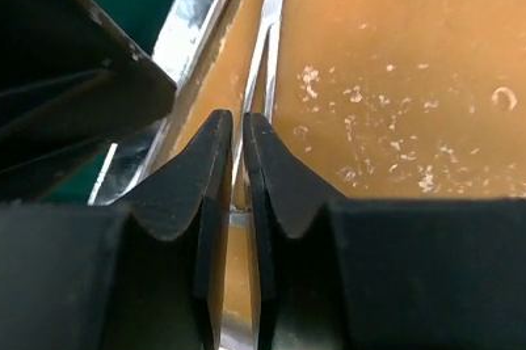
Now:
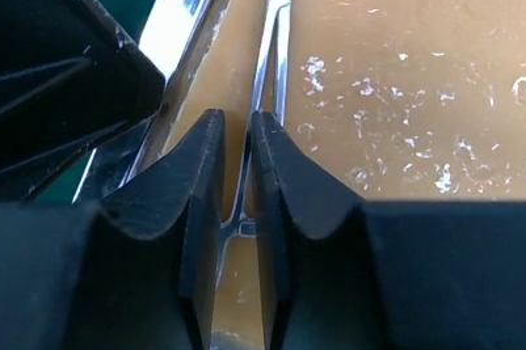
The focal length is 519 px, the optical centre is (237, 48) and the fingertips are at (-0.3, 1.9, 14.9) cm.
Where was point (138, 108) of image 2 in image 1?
[150, 110]
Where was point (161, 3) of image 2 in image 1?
[172, 20]
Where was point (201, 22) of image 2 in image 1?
[210, 35]
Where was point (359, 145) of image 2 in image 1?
[349, 147]
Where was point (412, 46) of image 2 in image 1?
[399, 58]
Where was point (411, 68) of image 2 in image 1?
[397, 78]
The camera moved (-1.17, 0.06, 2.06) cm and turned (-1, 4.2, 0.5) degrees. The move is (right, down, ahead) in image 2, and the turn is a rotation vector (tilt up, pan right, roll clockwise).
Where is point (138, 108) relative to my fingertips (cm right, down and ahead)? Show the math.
Same point in image 1: (150, 110)
Lens distortion: small
With the camera's turn undone = (150, 110) rotated by (1, -4.2, -0.5) degrees = (111, 103)
Parallax in x = 111 - 138 = -27 px
Pixels from centre = 111 - 237 = -126 px
Depth = (focal length × move right - pixels from centre × move ahead) / parallax = (519 × (-1.17) - (-126) × 2.06) / (-27) = (-607.23 - (-259.56)) / (-27) = -347.67 / (-27) = 12.9 cm
Right of the camera = (x - centre x) × depth / focal length = (138 - 237) × 12.9 / 519 = -2.5 cm
Down from the camera = (y - centre y) × depth / focal length = (108 - 48) × 12.9 / 519 = 1.5 cm
From the fingertips = (right, down, depth) - fingertips = (-2.5, 1.5, 12.9) - (-0.3, 1.9, 14.9) = (-2.2, -0.4, -2.0) cm
Between the fingers? maybe
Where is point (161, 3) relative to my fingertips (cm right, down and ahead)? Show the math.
Same point in image 1: (172, 20)
Lens distortion: small
With the camera's turn undone = (172, 20) rotated by (1, -4.2, -0.5) degrees = (133, 11)
Parallax in x = 133 - 161 = -28 px
Pixels from centre = 133 - 237 = -104 px
Depth = (focal length × move right - pixels from centre × move ahead) / parallax = (519 × (-1.17) - (-104) × 2.06) / (-28) = (-607.23 - (-214.24)) / (-28) = -392.99 / (-28) = 14.0 cm
Right of the camera = (x - centre x) × depth / focal length = (161 - 237) × 14.0 / 519 = -2.1 cm
Down from the camera = (y - centre y) × depth / focal length = (3 - 48) × 14.0 / 519 = -1.2 cm
From the fingertips = (right, down, depth) - fingertips = (-2.1, -1.2, 14.0) - (-0.3, 1.9, 14.9) = (-1.8, -3.1, -0.9) cm
Between the fingers? no
